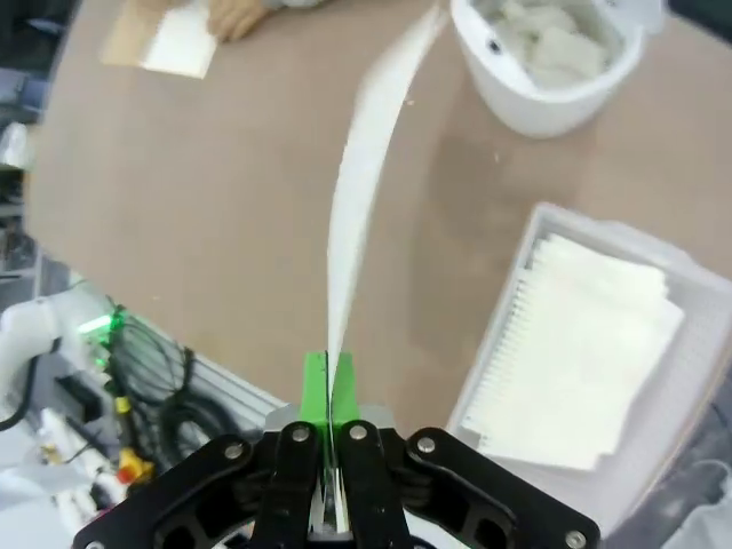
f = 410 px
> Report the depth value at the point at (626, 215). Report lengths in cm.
34.9 cm
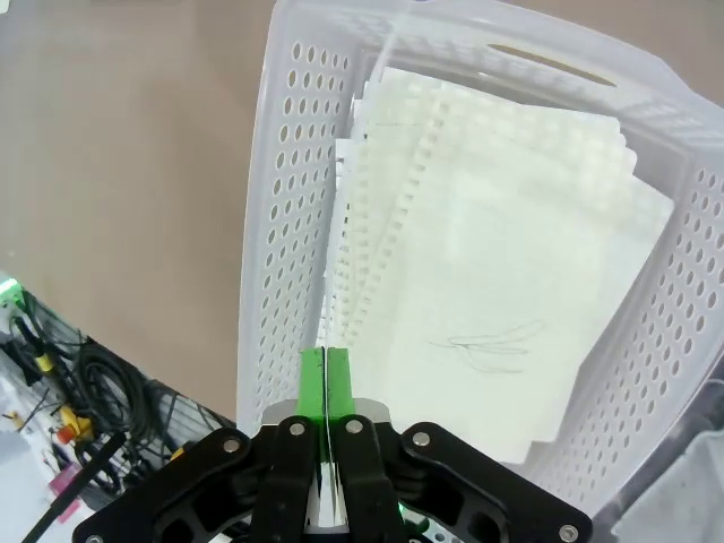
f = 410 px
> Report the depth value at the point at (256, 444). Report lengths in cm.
10.1 cm
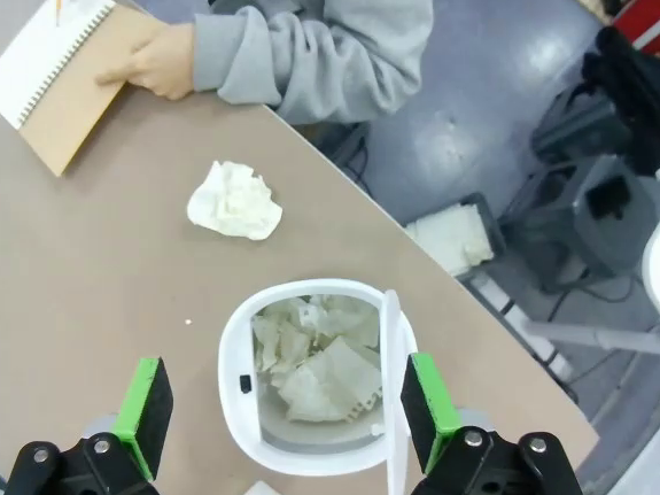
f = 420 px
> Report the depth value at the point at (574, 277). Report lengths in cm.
128.9 cm
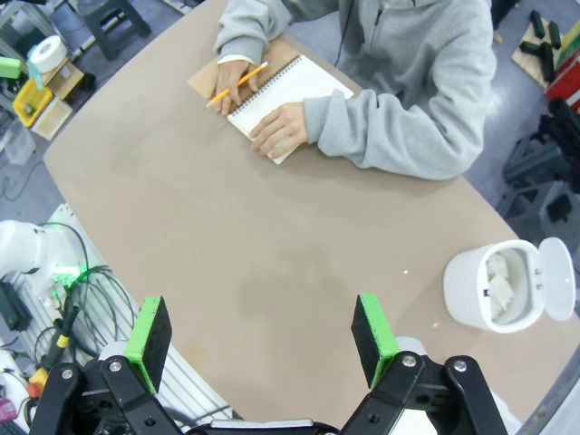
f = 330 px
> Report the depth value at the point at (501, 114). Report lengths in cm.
152.0 cm
